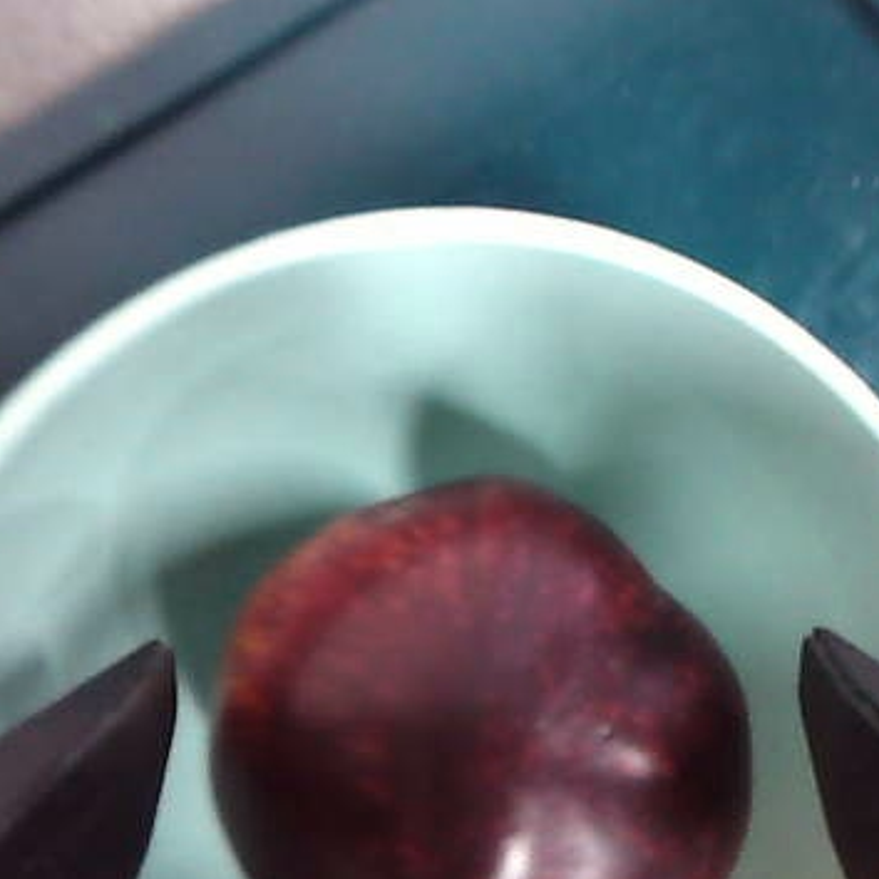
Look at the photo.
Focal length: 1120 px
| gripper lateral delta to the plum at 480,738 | left by 0.002 metres |
